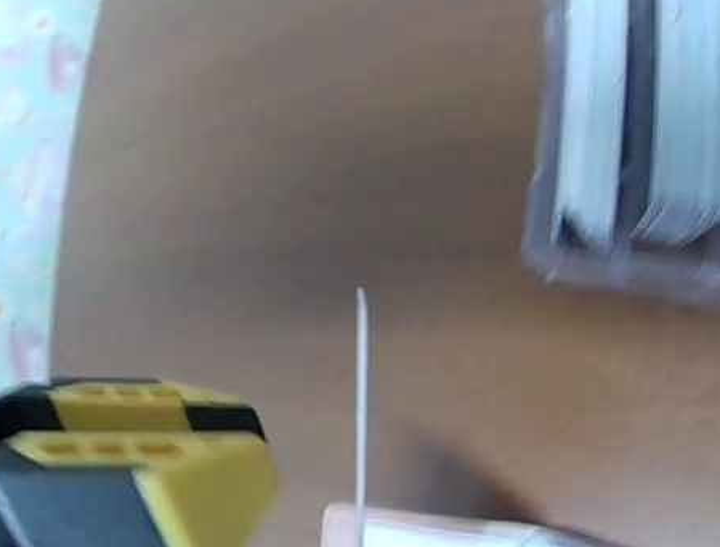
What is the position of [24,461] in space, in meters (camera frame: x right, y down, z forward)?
(-0.073, 0.039, 0.129)

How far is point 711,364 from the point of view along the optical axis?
19.3 cm

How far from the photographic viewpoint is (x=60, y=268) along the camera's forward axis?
0.592 meters

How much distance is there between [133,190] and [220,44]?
13.2 cm

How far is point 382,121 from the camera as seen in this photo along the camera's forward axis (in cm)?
31.0

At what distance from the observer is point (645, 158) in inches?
6.33

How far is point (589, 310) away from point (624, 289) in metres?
0.015

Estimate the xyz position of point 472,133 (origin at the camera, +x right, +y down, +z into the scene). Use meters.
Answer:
(0.046, -0.058, 0.273)

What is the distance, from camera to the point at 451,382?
0.874 feet

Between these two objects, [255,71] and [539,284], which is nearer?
[539,284]

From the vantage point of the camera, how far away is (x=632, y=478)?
20.7 cm

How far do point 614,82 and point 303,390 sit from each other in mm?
216

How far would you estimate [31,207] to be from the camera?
0.635 metres

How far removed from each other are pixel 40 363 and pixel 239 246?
39.6 centimetres

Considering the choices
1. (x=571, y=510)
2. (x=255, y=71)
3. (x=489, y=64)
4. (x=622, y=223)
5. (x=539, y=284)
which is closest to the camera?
(x=622, y=223)

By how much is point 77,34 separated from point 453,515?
0.639 m

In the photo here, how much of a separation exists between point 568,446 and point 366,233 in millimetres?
135

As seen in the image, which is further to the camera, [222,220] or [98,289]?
[98,289]

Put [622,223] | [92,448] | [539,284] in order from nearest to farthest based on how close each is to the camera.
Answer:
[92,448]
[622,223]
[539,284]

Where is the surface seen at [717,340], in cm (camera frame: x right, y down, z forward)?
(11.4, 2.0, 19.3)

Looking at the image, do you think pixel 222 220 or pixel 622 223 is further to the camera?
pixel 222 220

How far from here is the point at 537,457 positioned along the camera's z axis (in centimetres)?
23.5

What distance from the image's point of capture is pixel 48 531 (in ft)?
0.416
